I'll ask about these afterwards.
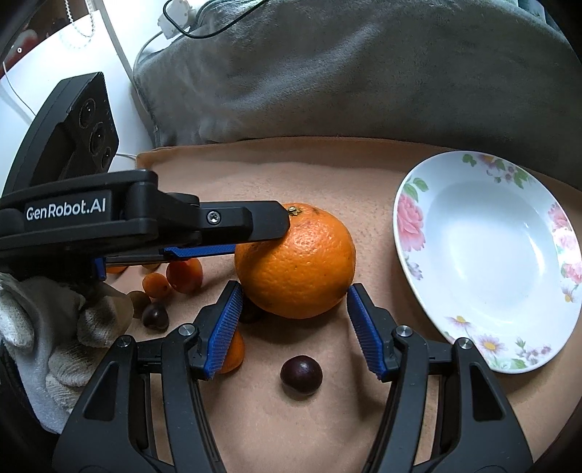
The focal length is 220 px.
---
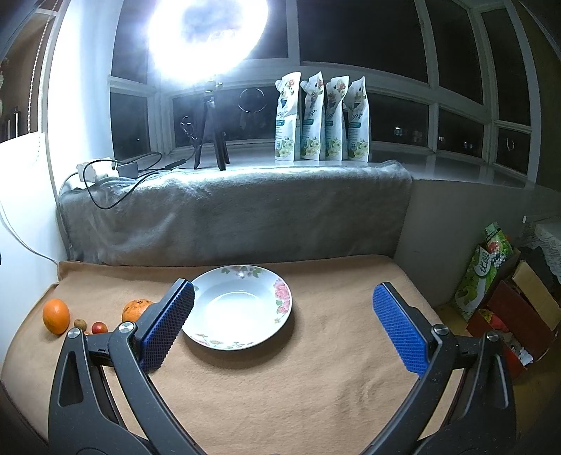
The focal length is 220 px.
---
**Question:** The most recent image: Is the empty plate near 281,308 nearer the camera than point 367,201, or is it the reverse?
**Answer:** the empty plate near 281,308

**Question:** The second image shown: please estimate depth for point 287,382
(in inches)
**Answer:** ~8.1 in

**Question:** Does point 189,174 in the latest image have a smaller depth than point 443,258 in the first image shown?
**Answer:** no

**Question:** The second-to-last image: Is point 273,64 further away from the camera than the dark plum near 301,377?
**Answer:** yes

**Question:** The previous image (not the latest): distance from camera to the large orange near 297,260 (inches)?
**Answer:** ~4.1 in

